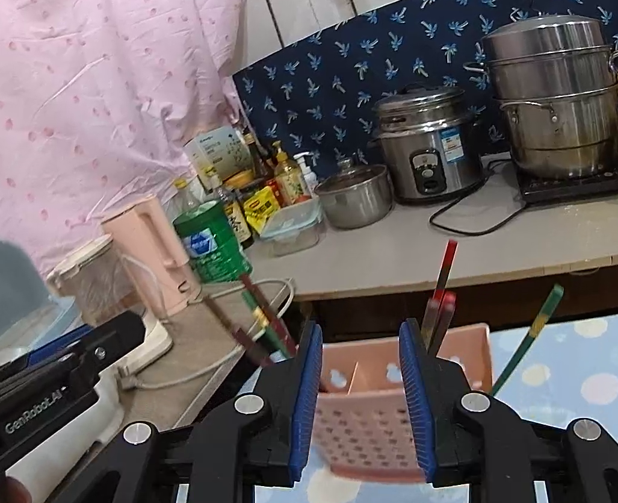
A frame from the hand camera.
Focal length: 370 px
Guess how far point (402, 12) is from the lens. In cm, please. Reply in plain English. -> Looking through the camera, point (402, 12) is about 86.8 centimeters away.
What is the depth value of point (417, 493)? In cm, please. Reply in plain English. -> Point (417, 493) appears at a camera distance of 30.2 centimeters.
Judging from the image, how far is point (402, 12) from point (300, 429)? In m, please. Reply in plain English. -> The distance from point (402, 12) to point (300, 429) is 1.091 meters.
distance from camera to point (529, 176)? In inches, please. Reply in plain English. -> The range from the camera to point (529, 176) is 26.7 inches.
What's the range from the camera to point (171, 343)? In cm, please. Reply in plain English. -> From the lens, point (171, 343) is about 62.5 centimeters away.
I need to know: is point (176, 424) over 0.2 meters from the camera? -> Yes.
